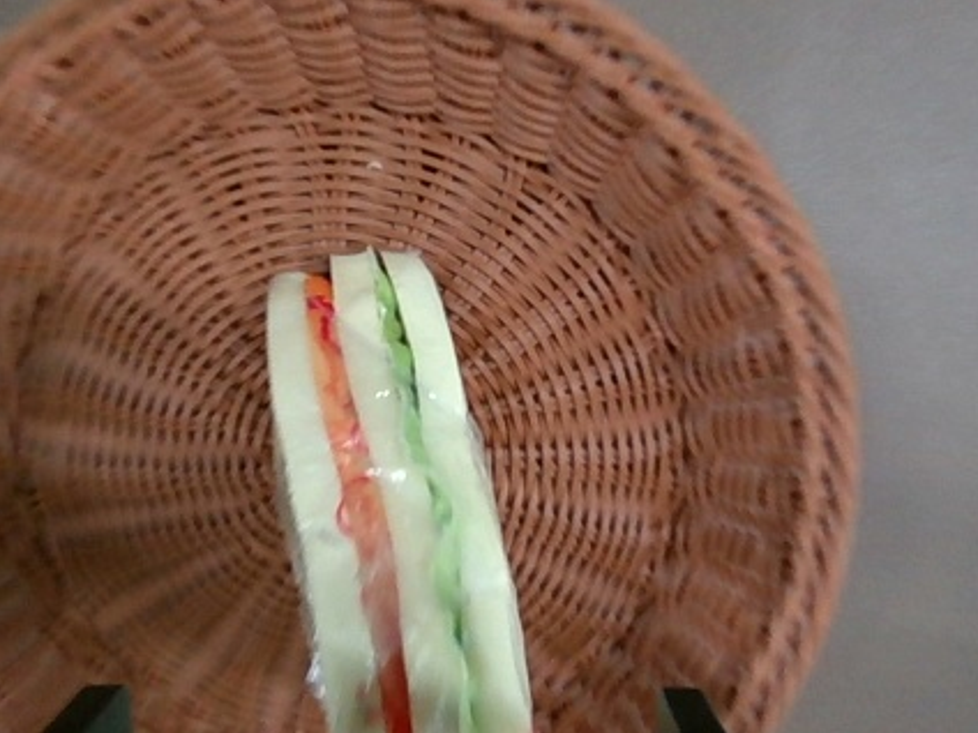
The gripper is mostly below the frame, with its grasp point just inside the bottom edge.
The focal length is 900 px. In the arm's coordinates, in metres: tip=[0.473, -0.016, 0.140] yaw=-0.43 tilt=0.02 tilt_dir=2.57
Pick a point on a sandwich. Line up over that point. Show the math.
Sandwich: at (395, 533)
Where the gripper would land: (418, 607)
Offset right in the image ~ -0.005 m
Offset up in the image ~ 0.015 m
Image right, in the arm's axes = (cos(yaw), sin(yaw)) = (cos(-0.43), sin(-0.43)) = (0.909, -0.417)
Image up, in the arm's axes = (-sin(yaw), cos(yaw)) = (0.417, 0.909)
Move = offset right * image right + offset up * image up = -0.005 * (0.909, -0.417) + 0.015 * (0.417, 0.909) = (0.002, 0.016) m
Goal = tip + move = (0.473, -0.016) + (0.002, 0.016) = (0.475, 0.000) m
Distance to move = sqrt(0.002**2 + 0.016**2) = 0.016 m
Lined up to begin with (within 0.02 m)? 0.016 < 0.02, so yes
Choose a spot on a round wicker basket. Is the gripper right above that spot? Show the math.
Round wicker basket: at (693, 266)
Where the gripper would land: (418, 607)
Offset right in the image ~ 0.076 m
Offset up in the image ~ 0.078 m
Image right, in the arm's axes = (cos(yaw), sin(yaw)) = (cos(-0.43), sin(-0.43)) = (0.909, -0.417)
Image up, in the arm's axes = (-sin(yaw), cos(yaw)) = (0.417, 0.909)
Move = offset right * image right + offset up * image up = 0.076 * (0.909, -0.417) + 0.078 * (0.417, 0.909) = (0.102, 0.039) m
Goal = tip + move = (0.473, -0.016) + (0.102, 0.039) = (0.575, 0.023) m
Distance to move = sqrt(0.102**2 + 0.039**2) = 0.109 m
Lined up (within 0.02 m)? 0.109 >= 0.02, so no
